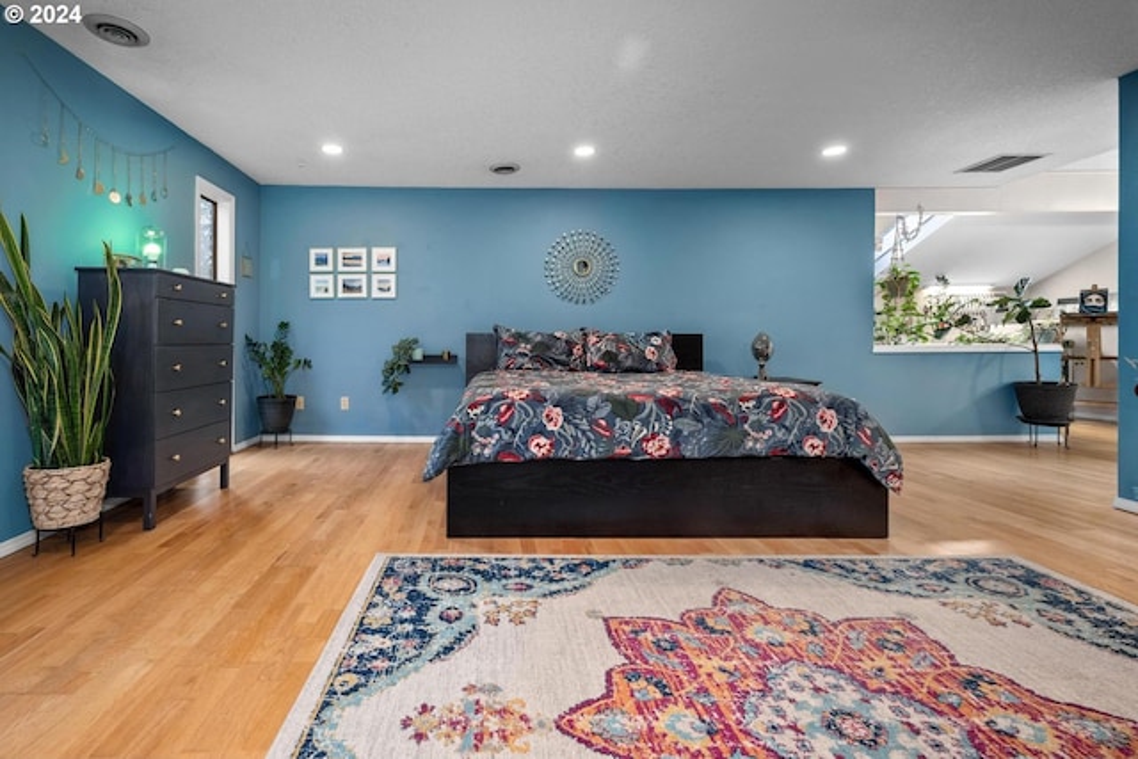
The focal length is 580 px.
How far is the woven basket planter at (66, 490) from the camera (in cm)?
236.2
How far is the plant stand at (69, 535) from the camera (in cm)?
242.1
